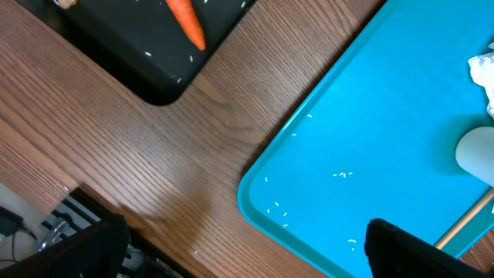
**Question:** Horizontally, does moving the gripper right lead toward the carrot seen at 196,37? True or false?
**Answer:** False.

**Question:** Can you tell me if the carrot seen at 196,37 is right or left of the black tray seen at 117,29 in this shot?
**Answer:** Right.

